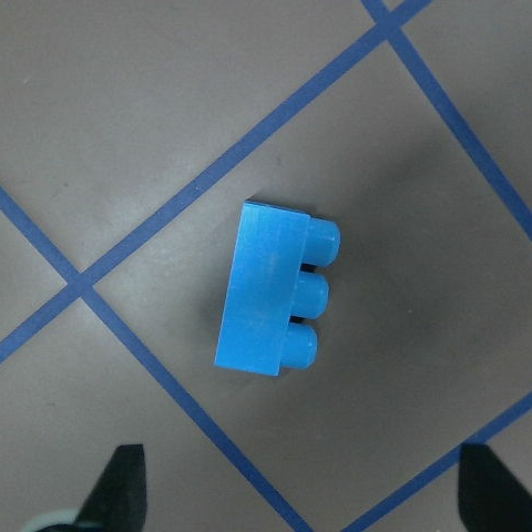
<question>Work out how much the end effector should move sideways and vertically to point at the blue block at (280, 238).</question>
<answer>left: 0.5 cm, then up: 5.9 cm</answer>
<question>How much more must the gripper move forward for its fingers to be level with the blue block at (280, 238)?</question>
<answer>about 12.8 cm</answer>
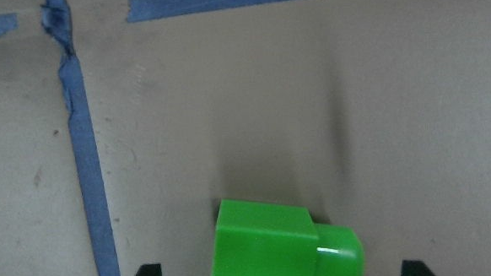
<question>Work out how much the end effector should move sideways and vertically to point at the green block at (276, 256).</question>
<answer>left: 0.2 cm, then up: 1.4 cm</answer>
